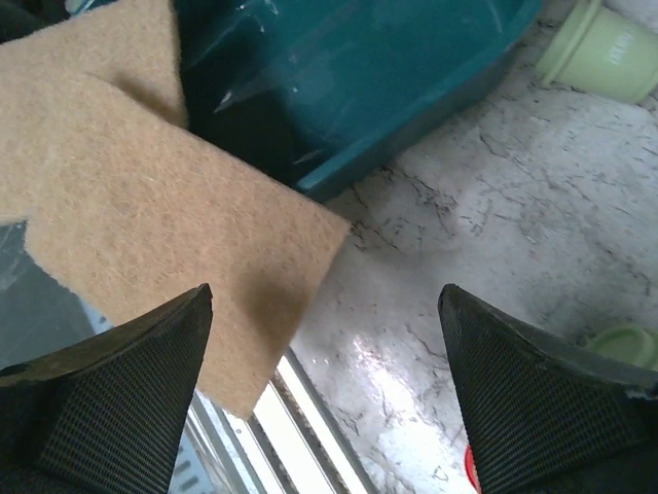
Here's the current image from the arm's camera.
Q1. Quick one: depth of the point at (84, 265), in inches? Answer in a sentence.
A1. In camera coordinates, the point at (84, 265) has a depth of 7.4 in.

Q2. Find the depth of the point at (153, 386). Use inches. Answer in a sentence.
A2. The range from the camera to the point at (153, 386) is 3.9 in.

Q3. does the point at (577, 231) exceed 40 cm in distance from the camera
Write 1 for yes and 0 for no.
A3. 0

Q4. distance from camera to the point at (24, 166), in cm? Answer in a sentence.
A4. The point at (24, 166) has a depth from the camera of 20.9 cm.

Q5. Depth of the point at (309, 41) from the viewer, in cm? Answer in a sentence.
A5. From where the picture was taken, the point at (309, 41) is about 23.5 cm away.

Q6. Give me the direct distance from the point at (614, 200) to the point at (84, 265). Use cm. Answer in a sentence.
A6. In the real scene, the point at (614, 200) and the point at (84, 265) are separated by 24.4 cm, point to point.

